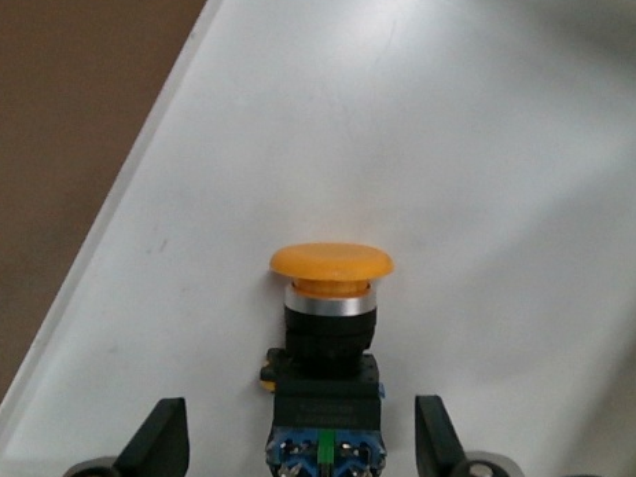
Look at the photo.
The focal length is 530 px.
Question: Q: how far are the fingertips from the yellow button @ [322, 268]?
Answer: 4.7 centimetres, roughly.

